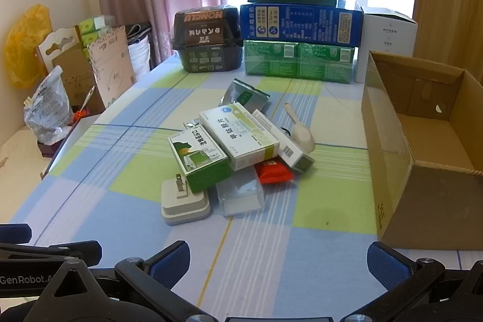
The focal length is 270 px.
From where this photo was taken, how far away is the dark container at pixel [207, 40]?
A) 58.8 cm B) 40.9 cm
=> A
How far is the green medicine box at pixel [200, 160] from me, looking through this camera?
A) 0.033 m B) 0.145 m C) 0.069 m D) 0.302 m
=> D
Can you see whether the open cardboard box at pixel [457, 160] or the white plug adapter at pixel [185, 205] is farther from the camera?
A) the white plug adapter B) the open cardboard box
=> B
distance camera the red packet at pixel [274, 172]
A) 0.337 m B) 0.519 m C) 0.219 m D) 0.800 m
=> A
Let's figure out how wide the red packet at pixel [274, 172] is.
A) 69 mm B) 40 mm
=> B
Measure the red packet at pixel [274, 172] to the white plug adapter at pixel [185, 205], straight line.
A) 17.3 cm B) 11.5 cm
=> B
